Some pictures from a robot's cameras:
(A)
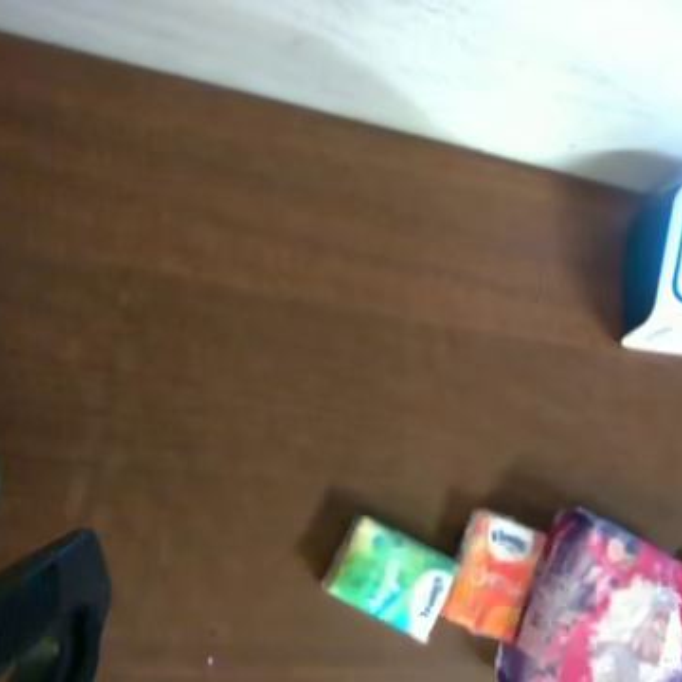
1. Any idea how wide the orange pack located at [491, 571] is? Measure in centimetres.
5.0
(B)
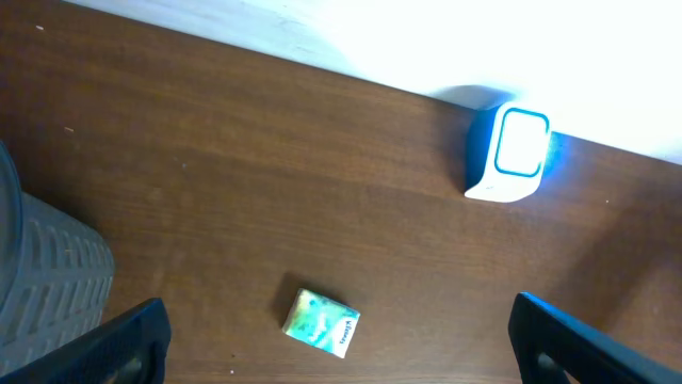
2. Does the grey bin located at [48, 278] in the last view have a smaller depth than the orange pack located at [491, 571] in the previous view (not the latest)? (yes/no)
Yes
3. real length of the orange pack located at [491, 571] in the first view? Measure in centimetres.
7.8
